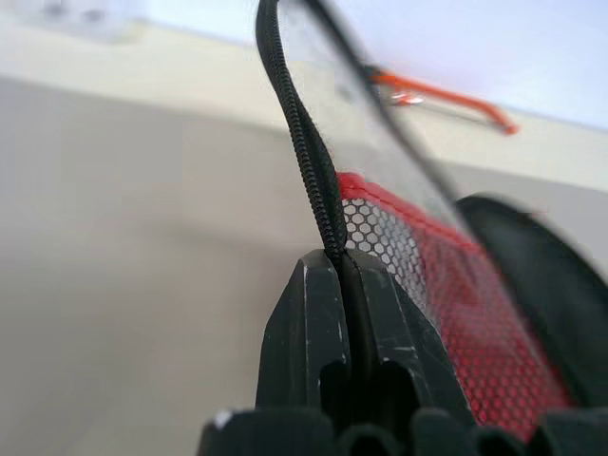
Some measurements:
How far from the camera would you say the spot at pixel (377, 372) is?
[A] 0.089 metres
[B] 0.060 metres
B

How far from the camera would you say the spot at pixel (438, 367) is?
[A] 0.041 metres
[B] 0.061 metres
B

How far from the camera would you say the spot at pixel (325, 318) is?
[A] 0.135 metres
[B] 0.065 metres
B

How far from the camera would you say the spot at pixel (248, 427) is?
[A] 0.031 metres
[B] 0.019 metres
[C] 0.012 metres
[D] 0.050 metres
D

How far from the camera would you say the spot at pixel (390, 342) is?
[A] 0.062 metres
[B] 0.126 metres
A

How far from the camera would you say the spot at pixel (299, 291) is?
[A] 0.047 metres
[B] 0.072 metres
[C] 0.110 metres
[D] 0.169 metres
B

